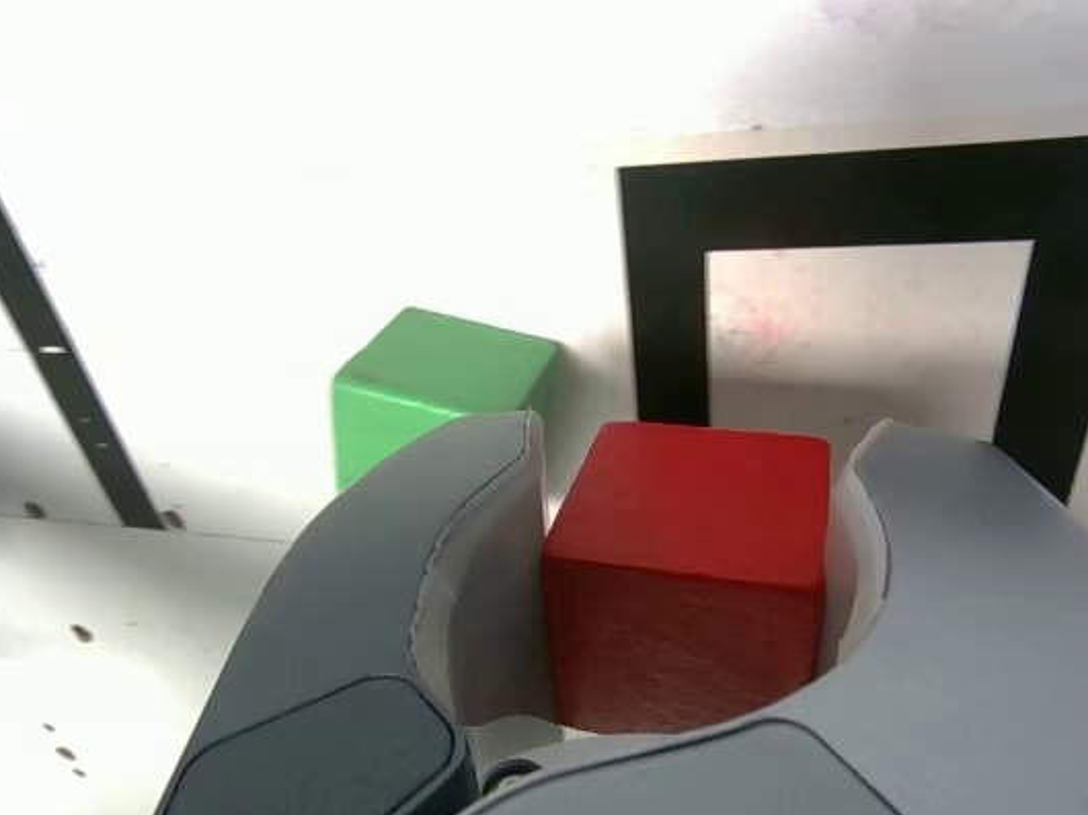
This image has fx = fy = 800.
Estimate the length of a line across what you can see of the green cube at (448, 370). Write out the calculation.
Real span ≈ 5.2 cm
Edges: (331, 416), (535, 337)
Apparent span = √((535 - 331)² + (416 - 337)²) = 219 px
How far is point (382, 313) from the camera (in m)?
0.202
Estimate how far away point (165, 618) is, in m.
0.312
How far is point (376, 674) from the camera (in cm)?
7.6
